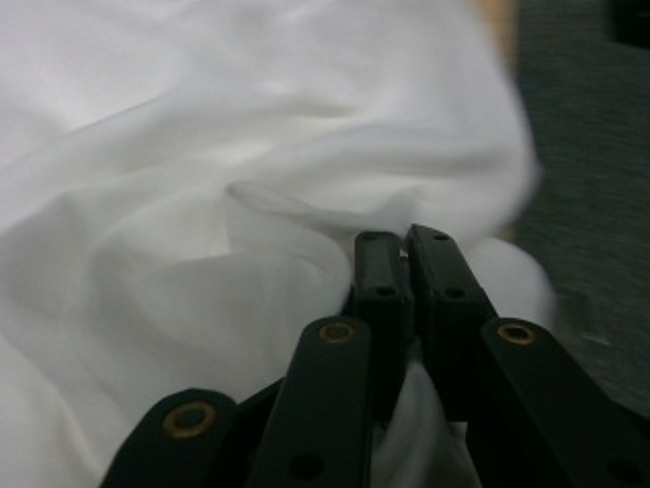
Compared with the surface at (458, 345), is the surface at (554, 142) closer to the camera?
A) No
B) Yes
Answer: A
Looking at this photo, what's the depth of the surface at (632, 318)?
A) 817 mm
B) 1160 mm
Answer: A
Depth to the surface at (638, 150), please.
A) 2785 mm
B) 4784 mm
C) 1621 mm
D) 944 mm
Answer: D
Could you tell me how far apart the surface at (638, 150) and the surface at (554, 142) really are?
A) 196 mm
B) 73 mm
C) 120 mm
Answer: A
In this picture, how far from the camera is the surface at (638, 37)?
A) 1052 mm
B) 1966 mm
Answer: A
